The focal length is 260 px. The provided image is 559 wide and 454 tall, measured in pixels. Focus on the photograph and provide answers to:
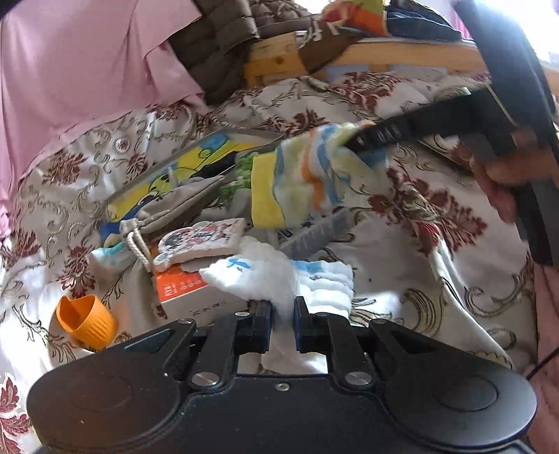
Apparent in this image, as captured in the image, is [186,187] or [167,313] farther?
[186,187]

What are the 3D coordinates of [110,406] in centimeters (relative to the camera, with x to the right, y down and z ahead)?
(-4.0, 3.8, 4.1)

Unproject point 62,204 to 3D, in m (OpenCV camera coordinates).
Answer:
(-0.521, -0.086, 0.448)

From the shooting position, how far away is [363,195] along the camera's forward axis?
32.6 centimetres

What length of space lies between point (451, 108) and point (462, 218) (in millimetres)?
181

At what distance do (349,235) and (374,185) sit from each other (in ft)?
0.35

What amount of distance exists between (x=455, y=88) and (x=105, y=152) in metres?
0.81

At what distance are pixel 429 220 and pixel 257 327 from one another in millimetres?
203

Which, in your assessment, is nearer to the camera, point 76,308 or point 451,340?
point 451,340

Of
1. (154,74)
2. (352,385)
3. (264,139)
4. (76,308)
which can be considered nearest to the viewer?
(352,385)

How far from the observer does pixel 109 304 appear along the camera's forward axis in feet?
0.83

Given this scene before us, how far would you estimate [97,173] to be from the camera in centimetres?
52.1

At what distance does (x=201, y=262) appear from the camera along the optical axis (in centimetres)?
23.3

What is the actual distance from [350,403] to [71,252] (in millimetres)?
514

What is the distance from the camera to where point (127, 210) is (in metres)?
0.47

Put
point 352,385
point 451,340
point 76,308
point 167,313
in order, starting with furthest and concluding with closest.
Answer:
1. point 76,308
2. point 167,313
3. point 451,340
4. point 352,385

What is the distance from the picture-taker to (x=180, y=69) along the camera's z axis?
2.259 feet

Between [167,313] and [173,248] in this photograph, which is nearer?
[167,313]

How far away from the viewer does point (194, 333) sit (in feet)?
0.28

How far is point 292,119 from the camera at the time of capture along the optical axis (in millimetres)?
535

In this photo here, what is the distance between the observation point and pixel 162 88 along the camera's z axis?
2.291 ft

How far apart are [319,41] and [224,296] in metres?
0.63

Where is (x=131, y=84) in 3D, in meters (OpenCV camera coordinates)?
(-0.617, -0.637, 0.788)
